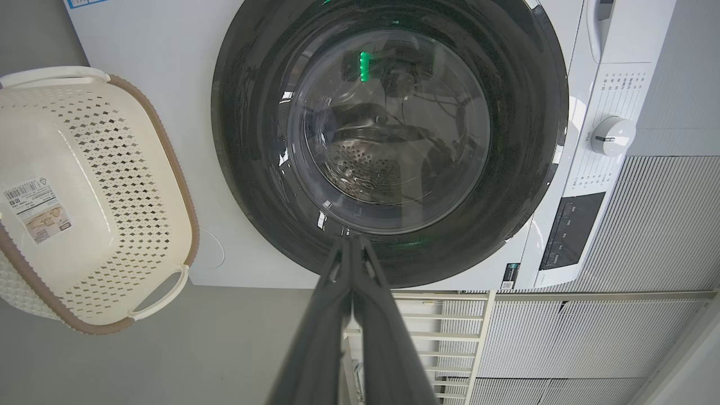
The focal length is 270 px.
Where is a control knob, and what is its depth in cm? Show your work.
Position in the image: (611, 134)
Opposite edges: (606, 156), (619, 116)
Span in the image = √((619 − 606)² + (156 − 116)²) = 42 px
Physical span ≈ 5.0 cm
Depth = focal length × physical span / span in the image = 270 × 5.0 / 42 = 32.1 cm
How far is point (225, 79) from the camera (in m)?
0.328
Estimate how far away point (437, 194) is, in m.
0.410
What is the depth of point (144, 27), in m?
0.339
